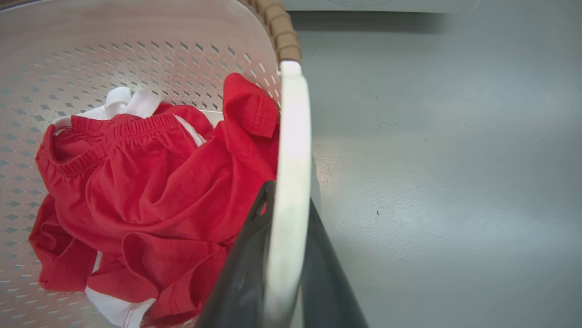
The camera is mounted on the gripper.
**Question:** What's the range from the camera to the spot at (x=488, y=256)? Say it as you would aloud.
**Answer:** one hundred ninety-two millimetres

**Question:** Any idea how far the spot at (x=262, y=81) is from the spot at (x=113, y=99)? Say it as you would aloud.
**Answer:** one hundred sixty-one millimetres

**Question:** Which is more close to camera, the spot at (x=288, y=264) or the spot at (x=192, y=129)?
**Answer:** the spot at (x=288, y=264)

**Question:** how far away is the spot at (x=113, y=99) from the camera in this shot
Say it as you would aloud.
**Answer:** two hundred thirteen millimetres

**Question:** What's the distance to the spot at (x=216, y=30) from the camera position? Say it as you would aloud.
**Answer:** one hundred thirty-six millimetres

